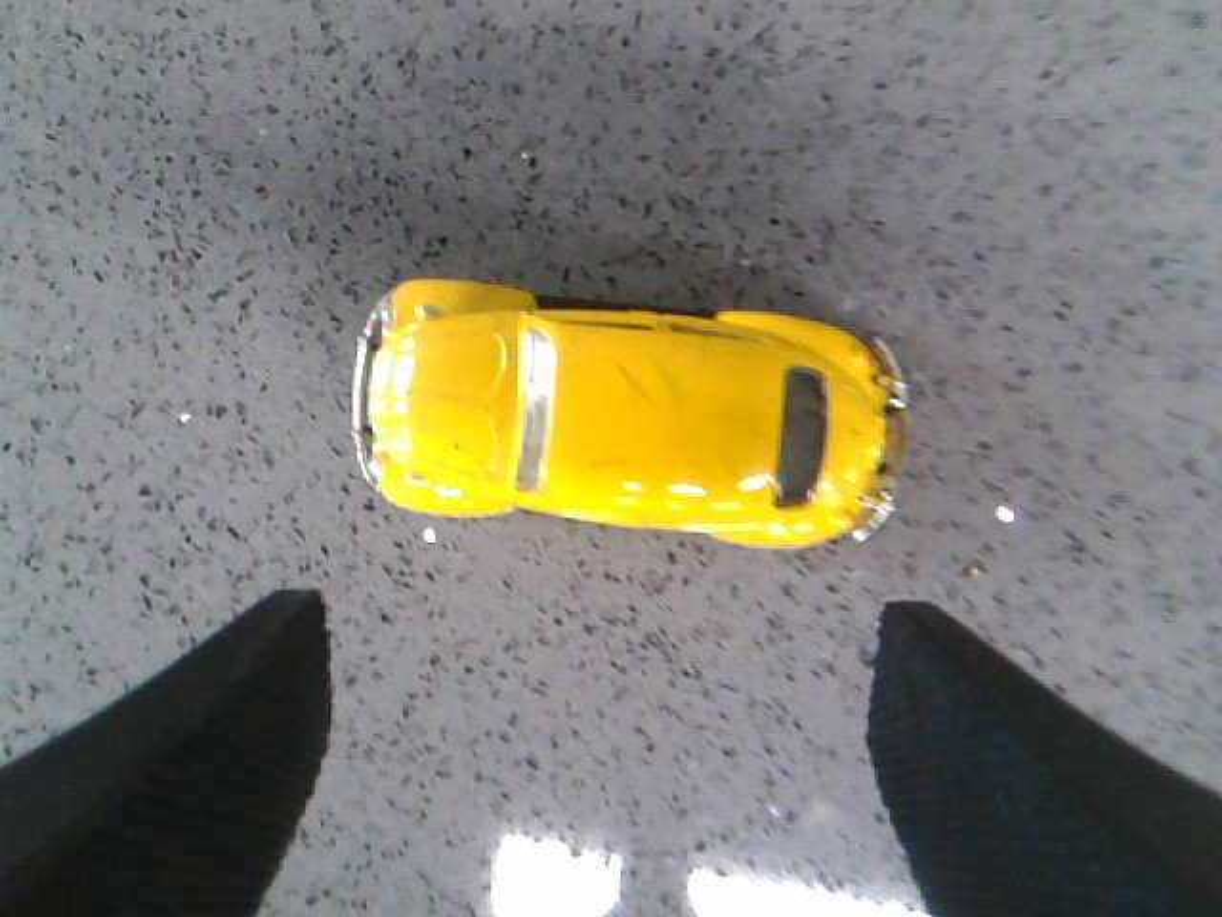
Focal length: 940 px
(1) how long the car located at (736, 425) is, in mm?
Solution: Roughly 115 millimeters at its longest.
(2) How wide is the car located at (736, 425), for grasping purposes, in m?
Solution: Roughly 0.042 meters.
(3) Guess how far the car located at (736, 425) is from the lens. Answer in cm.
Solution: Around 17.1 centimeters.
